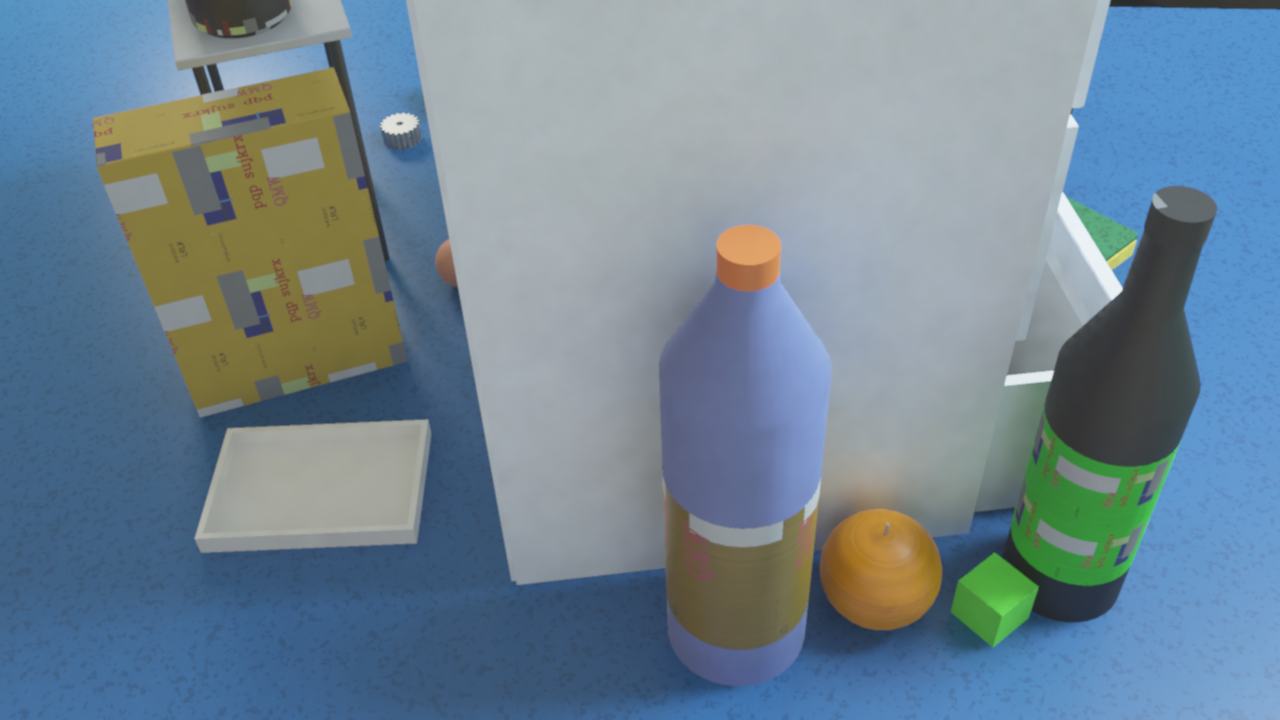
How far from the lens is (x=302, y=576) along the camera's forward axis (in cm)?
82.4

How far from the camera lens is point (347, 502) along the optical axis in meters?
0.865

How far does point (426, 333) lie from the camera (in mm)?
997

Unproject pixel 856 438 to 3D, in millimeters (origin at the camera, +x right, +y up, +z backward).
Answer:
(133, -48, -750)

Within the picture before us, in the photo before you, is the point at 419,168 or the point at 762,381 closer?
the point at 762,381

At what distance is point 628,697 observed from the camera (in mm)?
749

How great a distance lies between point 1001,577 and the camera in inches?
29.98

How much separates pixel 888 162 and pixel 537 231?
0.179 m

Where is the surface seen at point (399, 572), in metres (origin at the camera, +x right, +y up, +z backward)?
(-0.162, -0.144, -0.823)

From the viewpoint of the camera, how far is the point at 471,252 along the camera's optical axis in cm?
61.8

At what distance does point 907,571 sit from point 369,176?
1.796 ft

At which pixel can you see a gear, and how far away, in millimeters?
(401, 131), 1181 millimeters

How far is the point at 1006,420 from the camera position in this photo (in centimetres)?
77.3

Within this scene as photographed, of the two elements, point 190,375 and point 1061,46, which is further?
point 190,375

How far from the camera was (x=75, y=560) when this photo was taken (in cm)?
84.0

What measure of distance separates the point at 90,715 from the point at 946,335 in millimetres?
568

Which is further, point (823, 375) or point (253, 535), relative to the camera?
point (253, 535)

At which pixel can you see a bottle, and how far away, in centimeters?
[741, 467], 61.1 centimeters

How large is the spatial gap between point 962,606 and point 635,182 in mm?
362
